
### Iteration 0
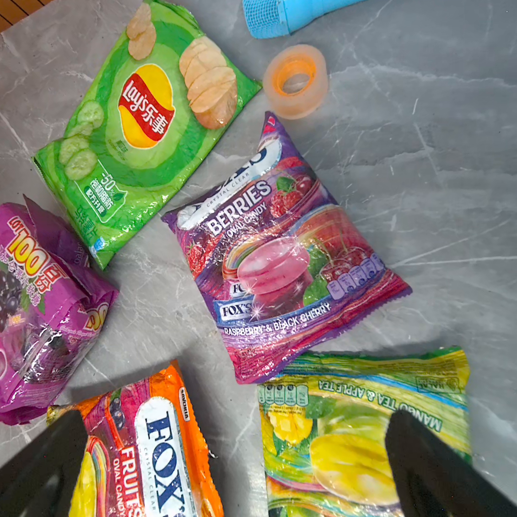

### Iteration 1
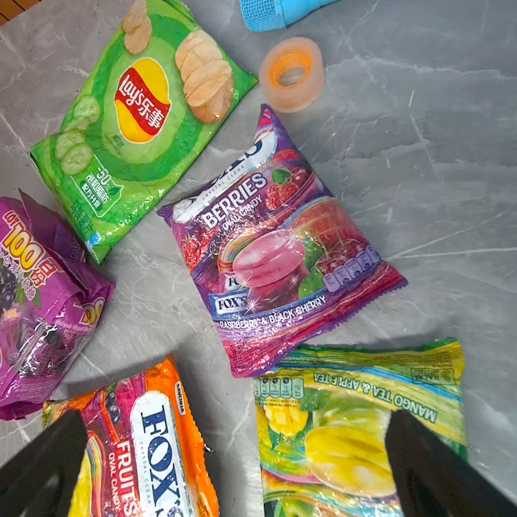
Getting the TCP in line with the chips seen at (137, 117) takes 0.094 m to the left and 0.059 m up.
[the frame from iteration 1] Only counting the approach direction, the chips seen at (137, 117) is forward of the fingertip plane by 0.278 m.

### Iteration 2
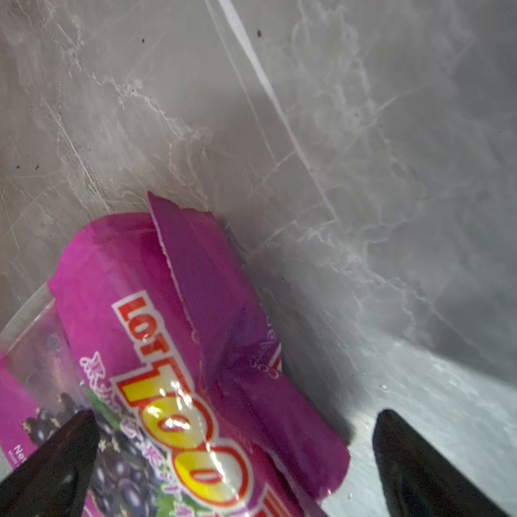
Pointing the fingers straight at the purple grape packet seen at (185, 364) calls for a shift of 0.012 m to the left and 0.023 m up.

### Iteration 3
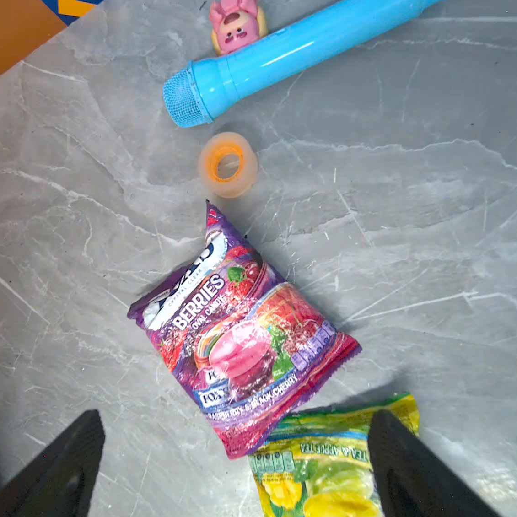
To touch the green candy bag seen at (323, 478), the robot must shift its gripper 0.064 m to the right, 0.142 m down and 0.062 m forward.

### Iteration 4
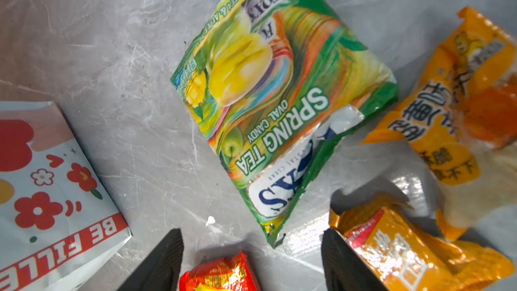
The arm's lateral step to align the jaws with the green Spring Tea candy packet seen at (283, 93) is 0.019 m to the right.
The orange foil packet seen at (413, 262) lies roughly 0.088 m from the fingertips.
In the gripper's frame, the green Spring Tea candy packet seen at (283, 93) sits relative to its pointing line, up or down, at 0.047 m up.

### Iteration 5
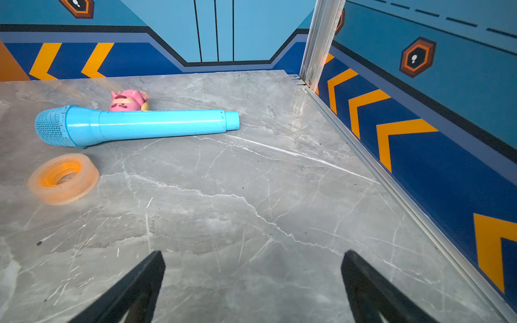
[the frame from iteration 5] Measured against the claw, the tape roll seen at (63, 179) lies left.
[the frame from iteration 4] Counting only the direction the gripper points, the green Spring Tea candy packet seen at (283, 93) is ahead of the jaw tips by 0.050 m.
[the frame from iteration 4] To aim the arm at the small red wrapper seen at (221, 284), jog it 0.023 m to the left and 0.103 m down.
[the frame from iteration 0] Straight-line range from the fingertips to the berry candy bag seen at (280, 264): 0.136 m.
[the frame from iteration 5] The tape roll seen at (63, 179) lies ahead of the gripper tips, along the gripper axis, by 0.106 m.
